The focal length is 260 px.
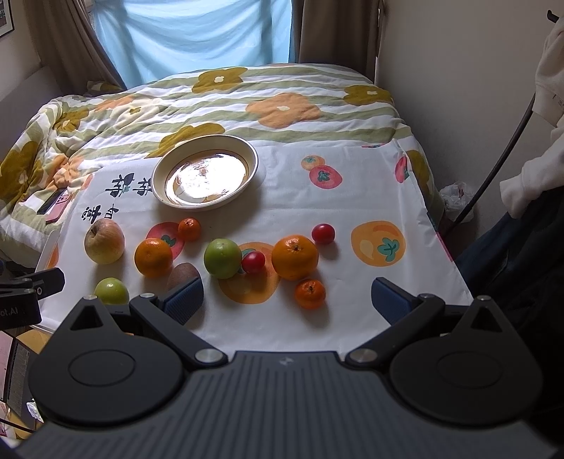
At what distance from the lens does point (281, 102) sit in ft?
3.312

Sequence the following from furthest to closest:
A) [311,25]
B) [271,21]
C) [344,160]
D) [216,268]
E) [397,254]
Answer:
1. [271,21]
2. [311,25]
3. [344,160]
4. [397,254]
5. [216,268]

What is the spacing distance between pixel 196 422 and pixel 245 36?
5.918 feet

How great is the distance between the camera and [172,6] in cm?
111.0

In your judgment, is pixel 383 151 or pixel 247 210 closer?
pixel 247 210

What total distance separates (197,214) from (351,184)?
27.7cm

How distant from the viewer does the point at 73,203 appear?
0.438 metres

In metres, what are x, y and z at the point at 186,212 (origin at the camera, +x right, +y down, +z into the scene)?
(-0.169, -0.010, 0.429)

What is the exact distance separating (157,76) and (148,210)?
1.536 m

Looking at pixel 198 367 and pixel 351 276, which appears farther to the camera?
pixel 351 276

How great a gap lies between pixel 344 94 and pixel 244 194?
875 mm

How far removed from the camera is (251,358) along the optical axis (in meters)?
0.057

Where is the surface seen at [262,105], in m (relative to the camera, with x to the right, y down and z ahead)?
(-0.092, -0.458, 1.001)

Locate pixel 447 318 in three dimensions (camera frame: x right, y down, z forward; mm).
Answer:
(57, 35, 75)

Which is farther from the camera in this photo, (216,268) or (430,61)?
(430,61)

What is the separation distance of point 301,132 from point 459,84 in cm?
64.5

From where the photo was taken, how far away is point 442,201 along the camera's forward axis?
79.6 cm

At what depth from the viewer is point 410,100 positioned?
1.095 metres

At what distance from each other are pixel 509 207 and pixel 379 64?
1401mm

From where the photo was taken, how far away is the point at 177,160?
0.496 meters

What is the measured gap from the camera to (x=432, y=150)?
3.303 feet

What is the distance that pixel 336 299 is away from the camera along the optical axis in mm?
335

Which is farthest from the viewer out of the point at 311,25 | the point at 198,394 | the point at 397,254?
the point at 311,25
